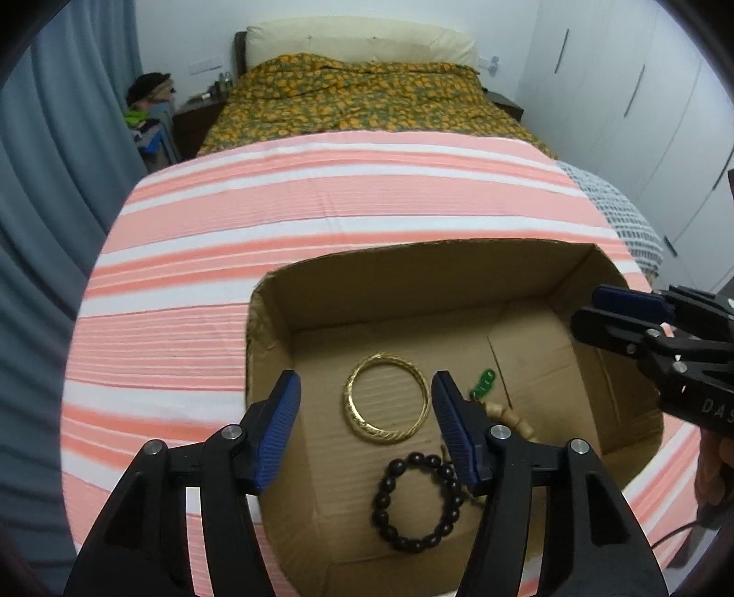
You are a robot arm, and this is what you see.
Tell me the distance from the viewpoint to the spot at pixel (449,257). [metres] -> Roughly 0.179 m.
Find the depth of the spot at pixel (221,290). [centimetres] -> Roughly 25.2 cm.
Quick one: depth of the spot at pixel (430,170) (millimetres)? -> Roughly 383 mm.
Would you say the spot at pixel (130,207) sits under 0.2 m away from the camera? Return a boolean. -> False
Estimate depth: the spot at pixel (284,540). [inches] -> Roughly 3.9 in.
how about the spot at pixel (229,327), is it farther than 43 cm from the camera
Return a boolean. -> False
